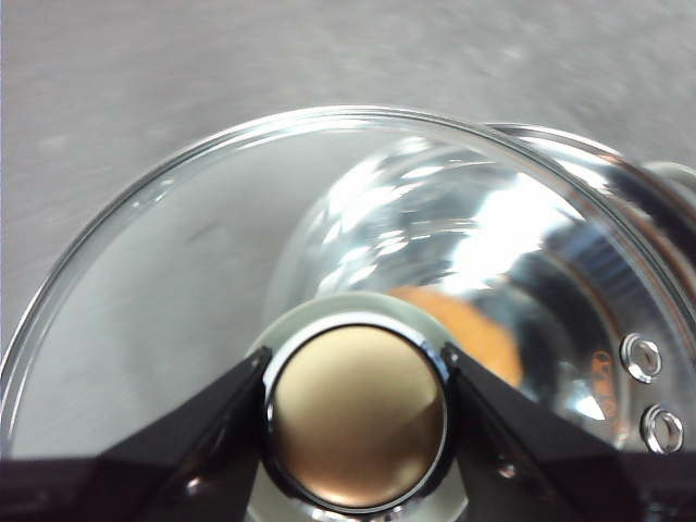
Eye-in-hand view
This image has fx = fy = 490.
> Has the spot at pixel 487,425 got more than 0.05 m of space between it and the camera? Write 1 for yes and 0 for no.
1
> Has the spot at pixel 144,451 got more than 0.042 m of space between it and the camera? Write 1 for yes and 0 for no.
1
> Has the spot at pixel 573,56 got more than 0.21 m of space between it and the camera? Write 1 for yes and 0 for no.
1
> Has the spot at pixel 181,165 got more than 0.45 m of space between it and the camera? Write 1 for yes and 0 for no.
0
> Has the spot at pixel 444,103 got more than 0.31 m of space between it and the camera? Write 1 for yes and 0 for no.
1
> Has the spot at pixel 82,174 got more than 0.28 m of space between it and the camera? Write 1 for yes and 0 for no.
1
